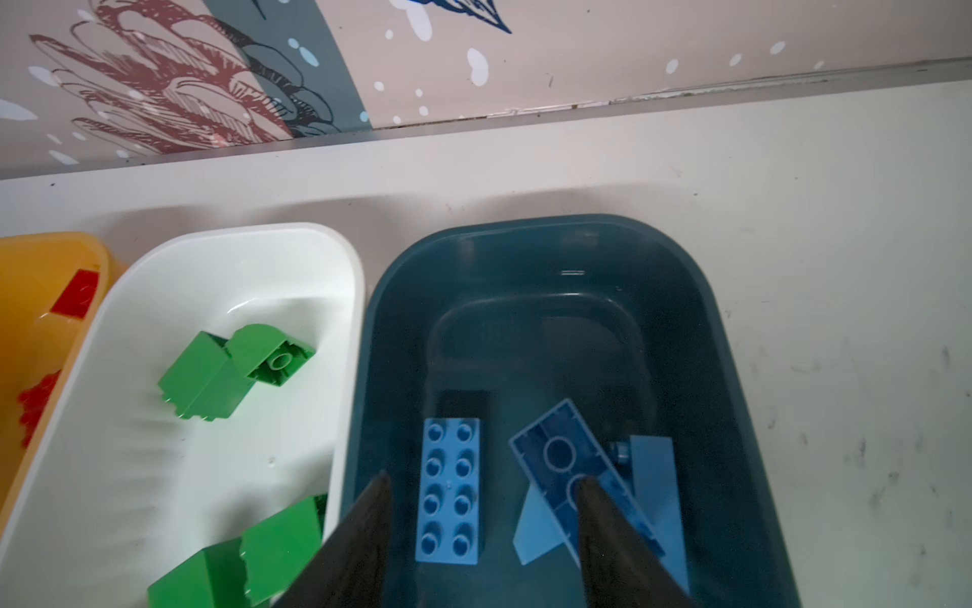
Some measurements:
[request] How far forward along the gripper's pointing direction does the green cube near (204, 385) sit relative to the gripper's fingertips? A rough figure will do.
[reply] ~10 centimetres
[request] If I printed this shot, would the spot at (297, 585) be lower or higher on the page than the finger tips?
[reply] lower
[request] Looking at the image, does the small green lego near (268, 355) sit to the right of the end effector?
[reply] no
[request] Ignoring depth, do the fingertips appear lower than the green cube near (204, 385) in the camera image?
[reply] yes
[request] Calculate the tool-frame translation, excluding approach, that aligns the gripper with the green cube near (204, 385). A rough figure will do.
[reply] left: 17 centimetres, down: 5 centimetres
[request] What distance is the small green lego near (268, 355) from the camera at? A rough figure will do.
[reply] ~21 centimetres
